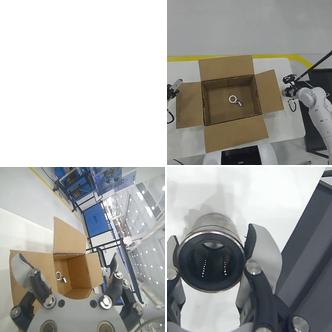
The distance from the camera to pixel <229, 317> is 23.1 cm.
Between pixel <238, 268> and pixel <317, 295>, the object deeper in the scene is pixel <317, 295>.
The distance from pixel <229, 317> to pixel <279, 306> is 17.0 cm.
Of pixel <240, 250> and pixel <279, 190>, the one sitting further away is pixel <279, 190>.
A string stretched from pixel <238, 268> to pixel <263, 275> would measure 2.3 cm.
